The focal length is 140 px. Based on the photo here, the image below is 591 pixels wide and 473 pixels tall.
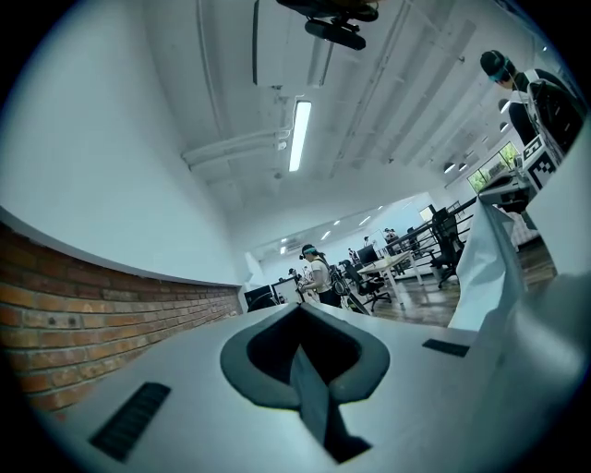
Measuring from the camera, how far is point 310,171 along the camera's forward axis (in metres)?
3.303

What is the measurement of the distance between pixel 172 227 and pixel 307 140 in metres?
2.659

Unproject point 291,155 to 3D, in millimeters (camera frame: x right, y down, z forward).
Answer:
(-88, -1231, 1965)

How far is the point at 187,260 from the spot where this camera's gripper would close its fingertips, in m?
1.232

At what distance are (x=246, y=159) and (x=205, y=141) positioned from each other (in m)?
0.704

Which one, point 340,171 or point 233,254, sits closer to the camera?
point 233,254

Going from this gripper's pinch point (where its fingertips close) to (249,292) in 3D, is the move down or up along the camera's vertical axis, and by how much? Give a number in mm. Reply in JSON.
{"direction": "down", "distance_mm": 681}

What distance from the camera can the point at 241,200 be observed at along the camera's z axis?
2.854m

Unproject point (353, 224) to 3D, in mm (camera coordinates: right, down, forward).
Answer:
(1881, -394, 4468)

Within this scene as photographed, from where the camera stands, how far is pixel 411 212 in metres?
4.133

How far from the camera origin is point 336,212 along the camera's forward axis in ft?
11.109

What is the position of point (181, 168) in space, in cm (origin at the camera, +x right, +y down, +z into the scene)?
(-123.0, -71.7, 114.8)

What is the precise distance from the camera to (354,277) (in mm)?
2708

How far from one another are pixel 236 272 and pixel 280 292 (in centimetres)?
93.7

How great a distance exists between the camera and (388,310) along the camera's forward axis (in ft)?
6.374

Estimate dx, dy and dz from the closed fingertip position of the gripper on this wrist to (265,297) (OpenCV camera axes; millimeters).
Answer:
(-212, 349, 734)

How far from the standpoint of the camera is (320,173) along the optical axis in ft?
11.488

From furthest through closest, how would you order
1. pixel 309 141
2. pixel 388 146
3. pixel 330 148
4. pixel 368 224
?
pixel 368 224, pixel 388 146, pixel 330 148, pixel 309 141

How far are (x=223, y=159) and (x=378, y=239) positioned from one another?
503.0 centimetres

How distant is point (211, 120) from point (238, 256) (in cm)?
233.5

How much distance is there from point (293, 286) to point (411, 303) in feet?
6.476

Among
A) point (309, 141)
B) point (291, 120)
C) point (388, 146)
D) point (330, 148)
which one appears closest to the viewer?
point (291, 120)

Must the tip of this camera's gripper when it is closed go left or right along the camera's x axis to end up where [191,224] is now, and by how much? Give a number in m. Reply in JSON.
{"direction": "left", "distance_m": 1.056}

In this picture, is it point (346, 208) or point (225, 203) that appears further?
point (346, 208)

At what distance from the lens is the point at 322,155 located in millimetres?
2939

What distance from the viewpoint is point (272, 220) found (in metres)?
3.092

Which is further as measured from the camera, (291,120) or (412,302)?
(412,302)
